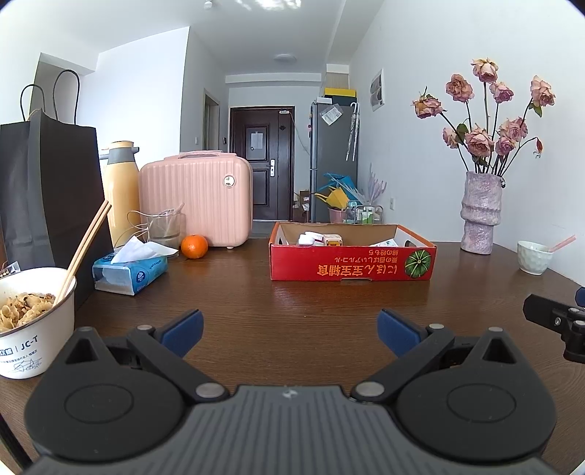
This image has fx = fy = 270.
What's the distance to pixel 304,70 from the camera position? No need to be exact. about 389 cm
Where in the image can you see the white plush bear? not in frame
distance camera the dark brown wooden table at 293,303
No need to be exact. about 42 cm
The orange fruit — depth? No need to be exact. about 60 cm
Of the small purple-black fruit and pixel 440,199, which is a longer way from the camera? not in frame
Does pixel 122,211 appear closer to the camera than the blue tissue pack in this picture? no
Is there a pink ribbed hard case in view? yes
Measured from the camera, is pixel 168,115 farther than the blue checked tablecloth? no blue checked tablecloth visible
